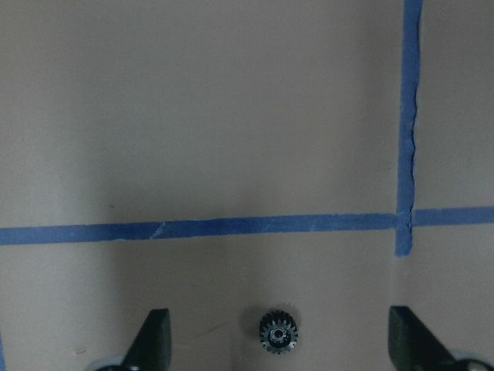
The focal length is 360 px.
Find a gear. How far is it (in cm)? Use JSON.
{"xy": [279, 332], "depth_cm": 21.0}
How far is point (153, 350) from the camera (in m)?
0.122
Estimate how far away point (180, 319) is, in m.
0.211
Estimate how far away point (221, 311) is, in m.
0.211
